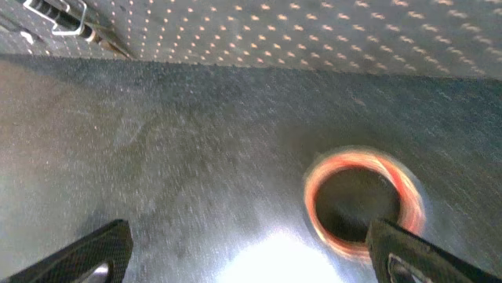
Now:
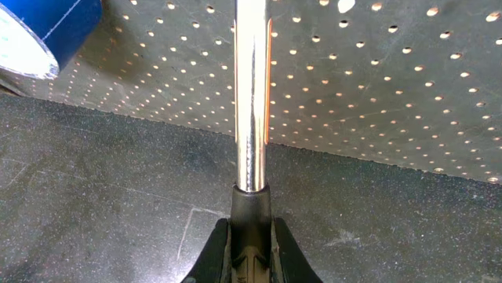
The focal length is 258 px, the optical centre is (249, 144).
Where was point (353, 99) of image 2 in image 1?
out of view
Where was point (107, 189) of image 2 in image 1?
[221, 141]
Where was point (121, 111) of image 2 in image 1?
[226, 60]
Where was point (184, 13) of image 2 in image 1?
out of view
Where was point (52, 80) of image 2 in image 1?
[162, 31]
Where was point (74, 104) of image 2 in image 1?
[178, 60]
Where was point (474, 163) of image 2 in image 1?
out of view
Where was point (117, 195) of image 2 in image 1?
[231, 146]
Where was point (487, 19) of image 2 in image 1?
out of view
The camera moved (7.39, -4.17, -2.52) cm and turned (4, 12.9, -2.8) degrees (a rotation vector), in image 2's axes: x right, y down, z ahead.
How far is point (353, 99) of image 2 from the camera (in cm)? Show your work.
In image 1: out of view, so can't triangulate
Depth ≈ 19.9 cm
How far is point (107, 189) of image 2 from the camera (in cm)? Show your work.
In image 1: (221, 141)
Lens distortion: small
Corrected for the turn = (221, 141) rotated by (-4, -12.9, 2.8) degrees = (159, 156)
Disparity in x = 159 − 107 = 52 px
Pixels from centre = 159 − 249 = -90 px
Depth = (focal length × move right − pixels from centre × move ahead) ÷ disparity = (258 × 7.39 − (-90) × (-2.52)) ÷ 52 = (1906.62 − 226.8) ÷ 52 = 1679.82 ÷ 52 = 32.3 cm
